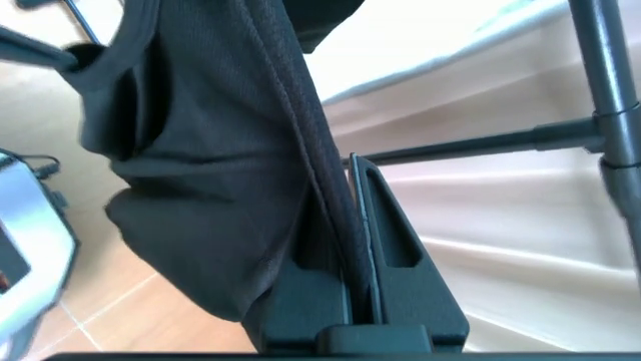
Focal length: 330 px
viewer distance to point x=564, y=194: 48.9 centimeters
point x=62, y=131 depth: 95.4 centimeters
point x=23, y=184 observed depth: 72.3 centimeters
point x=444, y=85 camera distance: 52.6 centimeters
